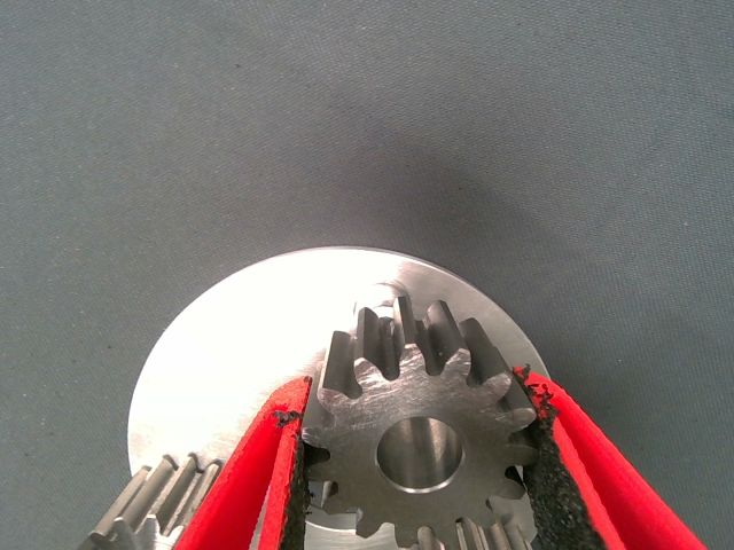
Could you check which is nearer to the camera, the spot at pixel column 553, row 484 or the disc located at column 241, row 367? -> the spot at pixel column 553, row 484
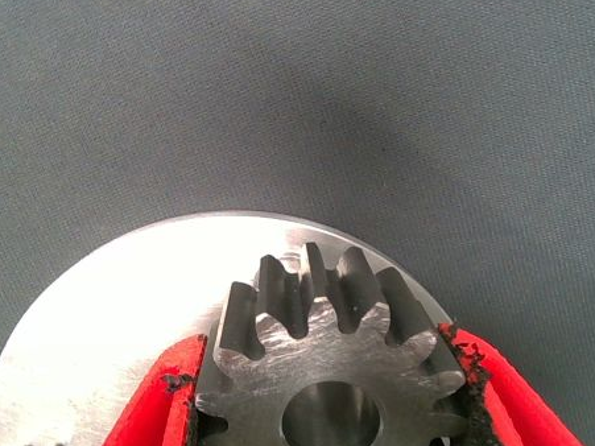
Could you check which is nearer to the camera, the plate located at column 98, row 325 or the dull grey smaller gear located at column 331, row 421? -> the dull grey smaller gear
